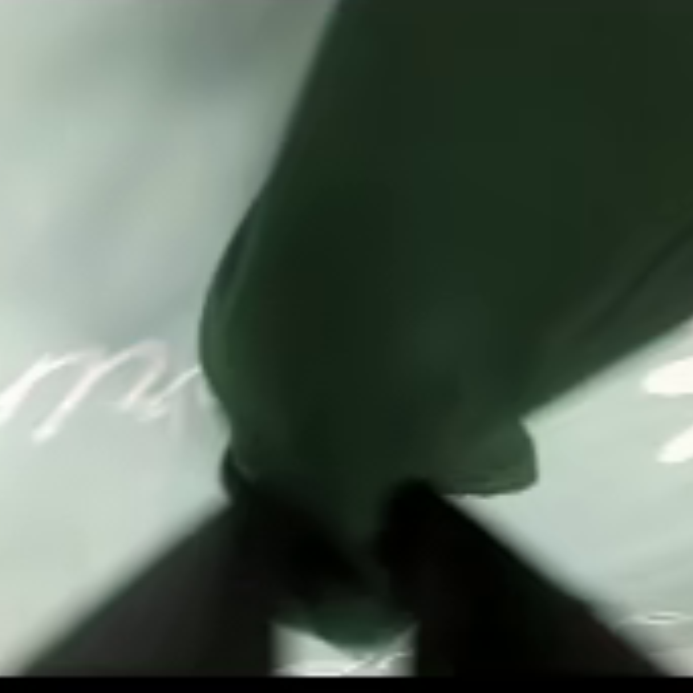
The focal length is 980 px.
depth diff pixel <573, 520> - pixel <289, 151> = 9 cm
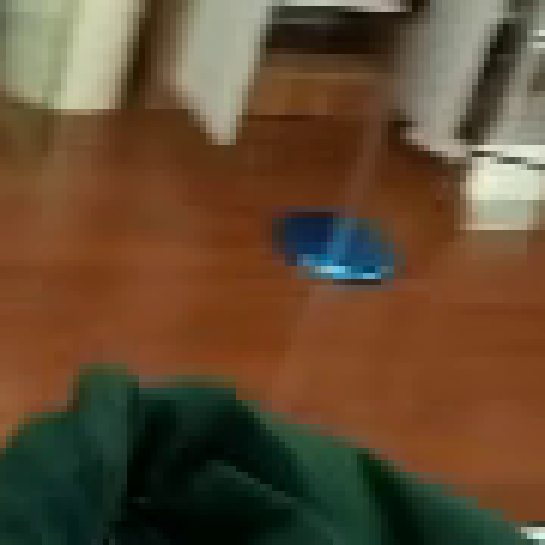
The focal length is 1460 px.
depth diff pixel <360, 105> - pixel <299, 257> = 45 cm
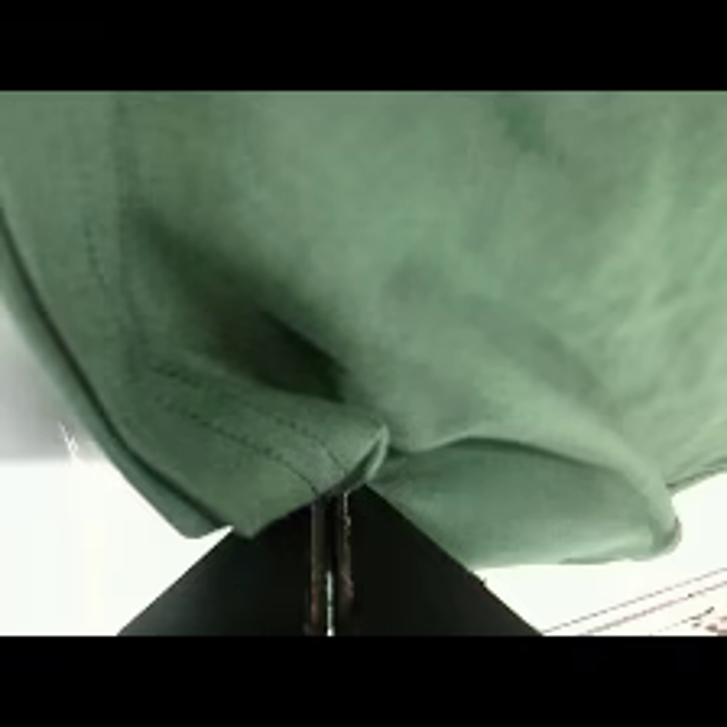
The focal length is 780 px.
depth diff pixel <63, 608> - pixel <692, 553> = -21 cm
